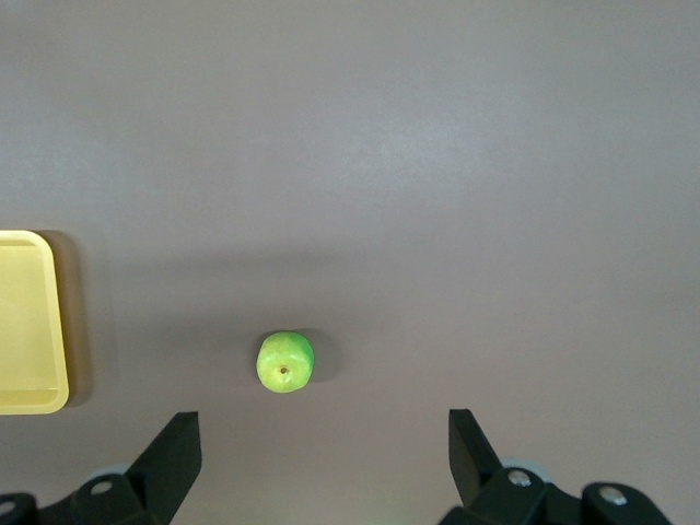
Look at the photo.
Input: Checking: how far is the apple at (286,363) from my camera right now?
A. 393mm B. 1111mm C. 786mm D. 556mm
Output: D
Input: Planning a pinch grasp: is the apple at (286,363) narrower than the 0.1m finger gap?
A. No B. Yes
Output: B
